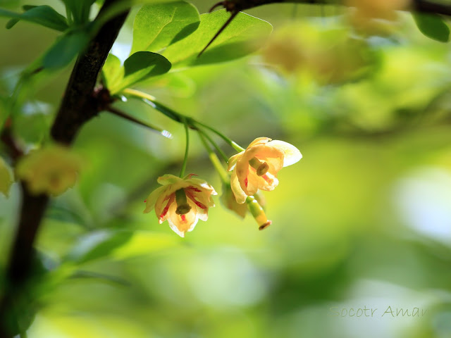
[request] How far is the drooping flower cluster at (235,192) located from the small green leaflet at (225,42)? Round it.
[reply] Approximately 2 centimetres.
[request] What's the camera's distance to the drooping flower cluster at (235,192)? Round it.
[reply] Approximately 9 centimetres.
